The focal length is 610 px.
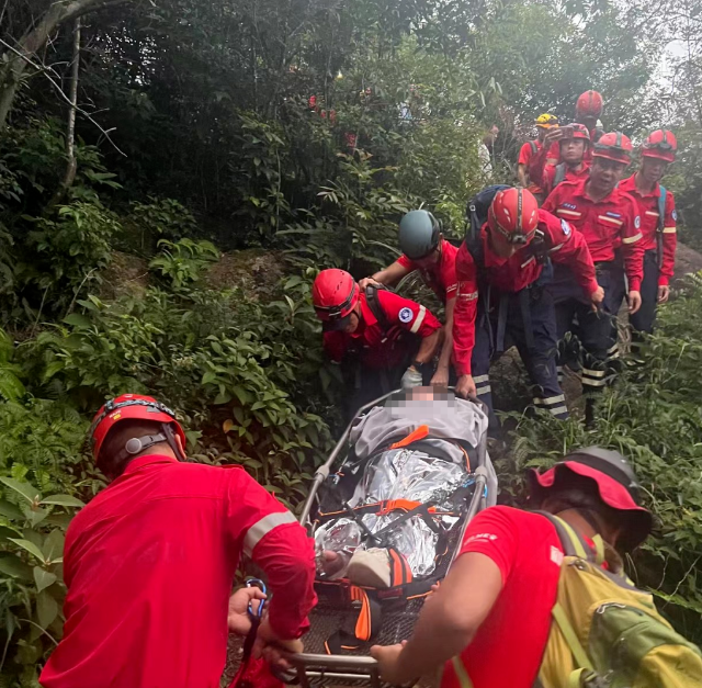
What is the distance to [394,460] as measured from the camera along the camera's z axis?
3531 mm

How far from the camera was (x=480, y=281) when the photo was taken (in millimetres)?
4824

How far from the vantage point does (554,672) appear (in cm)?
148

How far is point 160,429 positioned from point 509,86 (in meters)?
11.2

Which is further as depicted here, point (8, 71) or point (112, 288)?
point (112, 288)

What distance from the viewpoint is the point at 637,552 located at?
3941mm

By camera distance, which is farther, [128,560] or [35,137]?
[35,137]

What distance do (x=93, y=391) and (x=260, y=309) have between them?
1836 mm

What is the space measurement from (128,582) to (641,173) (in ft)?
18.9

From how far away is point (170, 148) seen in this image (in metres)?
8.85

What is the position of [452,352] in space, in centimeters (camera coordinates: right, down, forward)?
(78, 7, 470)

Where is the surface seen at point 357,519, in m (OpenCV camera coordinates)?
(0.03, 0.90, 3.13)

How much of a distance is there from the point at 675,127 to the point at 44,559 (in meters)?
14.3

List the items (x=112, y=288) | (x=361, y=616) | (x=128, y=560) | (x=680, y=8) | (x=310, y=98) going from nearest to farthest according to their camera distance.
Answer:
(x=128, y=560) → (x=361, y=616) → (x=112, y=288) → (x=310, y=98) → (x=680, y=8)

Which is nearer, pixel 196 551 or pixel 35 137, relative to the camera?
pixel 196 551

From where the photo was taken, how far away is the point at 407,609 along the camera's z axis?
2746mm

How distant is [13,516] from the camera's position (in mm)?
3090

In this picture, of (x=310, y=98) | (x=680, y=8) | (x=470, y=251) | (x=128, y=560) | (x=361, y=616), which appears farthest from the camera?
(x=680, y=8)

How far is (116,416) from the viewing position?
222cm

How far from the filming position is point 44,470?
12.1ft

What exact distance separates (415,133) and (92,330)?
5482mm

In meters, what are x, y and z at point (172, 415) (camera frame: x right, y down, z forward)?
(-0.68, 0.27, 2.34)

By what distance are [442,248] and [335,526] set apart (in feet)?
8.70
